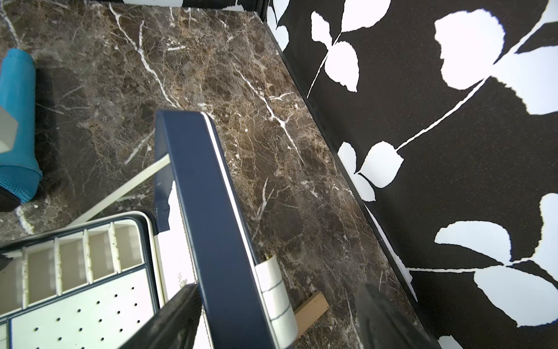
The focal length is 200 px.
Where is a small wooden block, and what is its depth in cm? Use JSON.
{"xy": [314, 307], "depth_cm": 29.3}
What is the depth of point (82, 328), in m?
0.180
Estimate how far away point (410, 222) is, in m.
0.339
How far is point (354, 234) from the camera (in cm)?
37.4
